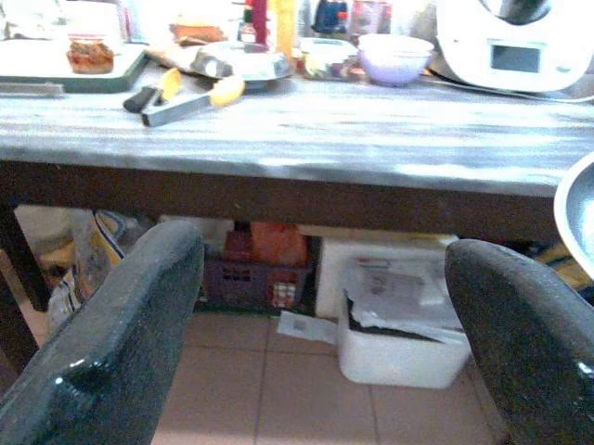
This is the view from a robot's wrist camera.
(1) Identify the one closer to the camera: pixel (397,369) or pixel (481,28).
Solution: pixel (481,28)
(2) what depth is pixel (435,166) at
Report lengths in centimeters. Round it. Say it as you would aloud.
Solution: forty centimetres
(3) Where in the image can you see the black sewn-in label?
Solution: not in the image
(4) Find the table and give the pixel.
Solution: (306,139)
